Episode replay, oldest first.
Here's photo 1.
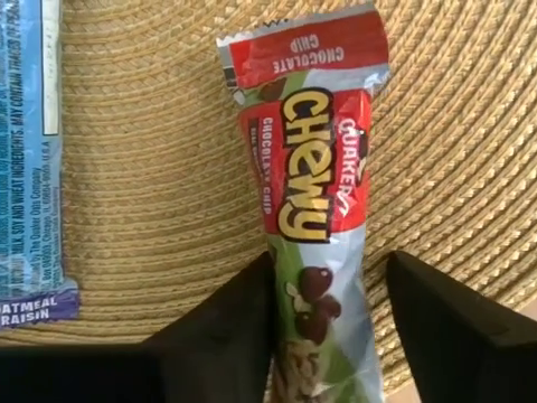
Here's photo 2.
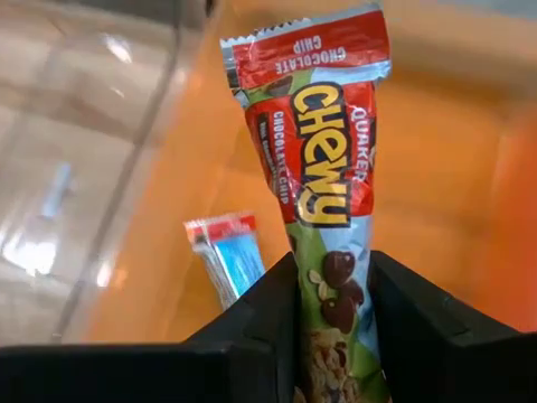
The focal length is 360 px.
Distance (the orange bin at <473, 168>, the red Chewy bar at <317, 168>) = 18.5 cm
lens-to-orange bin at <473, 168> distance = 22.0 cm
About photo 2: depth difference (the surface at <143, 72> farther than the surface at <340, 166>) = 19.7 cm
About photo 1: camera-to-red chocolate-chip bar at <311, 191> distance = 8.1 cm
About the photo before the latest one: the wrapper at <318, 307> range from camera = 8.3 cm
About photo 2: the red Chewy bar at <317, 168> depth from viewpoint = 8.1 cm
